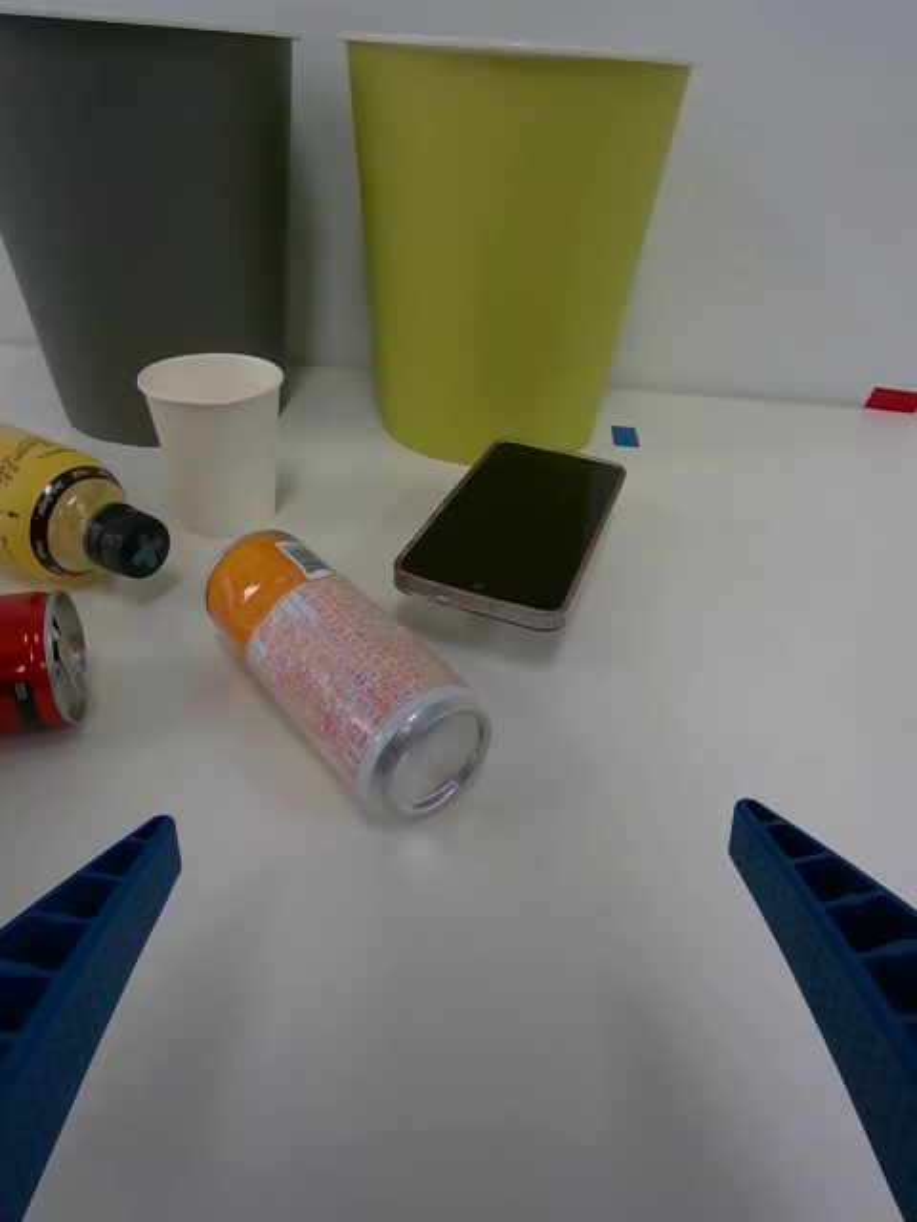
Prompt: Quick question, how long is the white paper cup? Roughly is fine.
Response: 100 millimeters

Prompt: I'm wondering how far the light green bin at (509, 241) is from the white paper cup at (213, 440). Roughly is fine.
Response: 196 millimeters

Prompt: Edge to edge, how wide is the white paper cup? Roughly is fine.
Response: 59 millimeters

